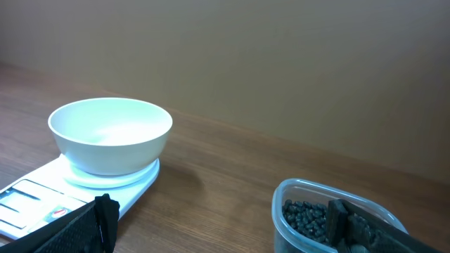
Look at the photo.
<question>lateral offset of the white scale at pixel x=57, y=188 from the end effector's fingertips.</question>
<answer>Close to 22.3 centimeters left.</answer>
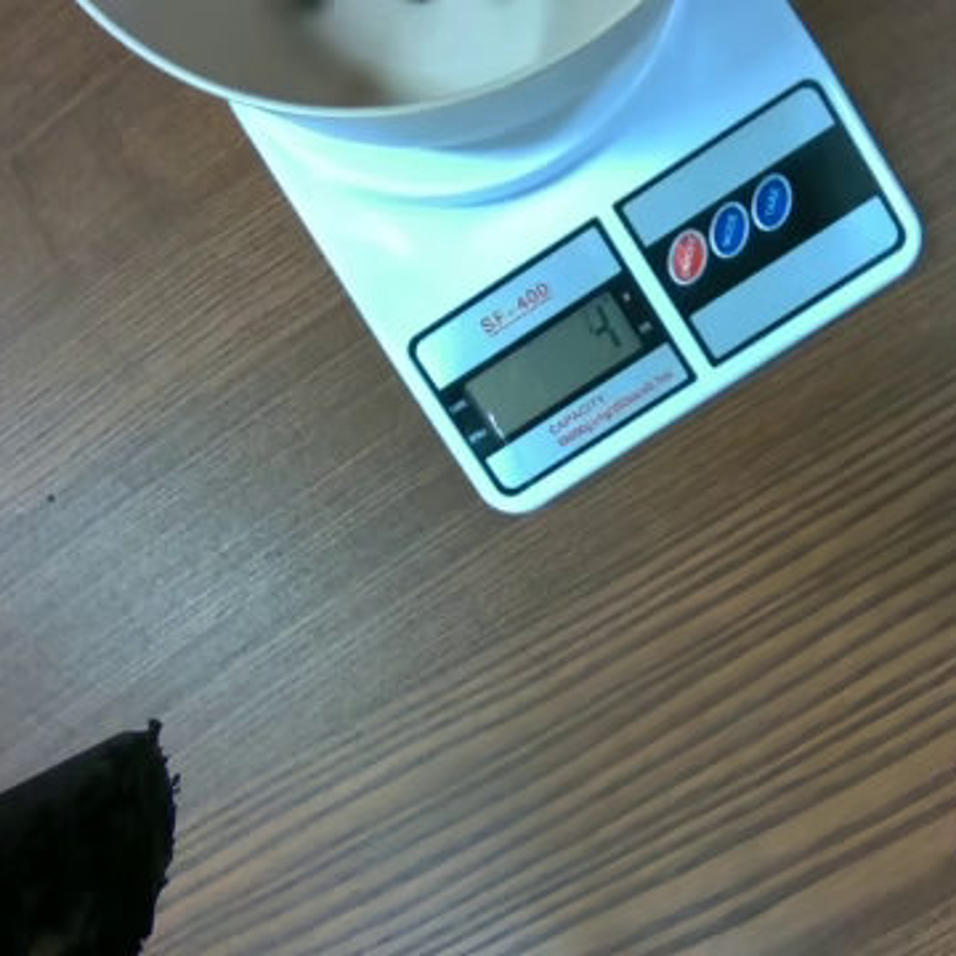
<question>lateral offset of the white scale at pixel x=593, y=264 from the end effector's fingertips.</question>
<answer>Close to 0.1 centimeters right.</answer>
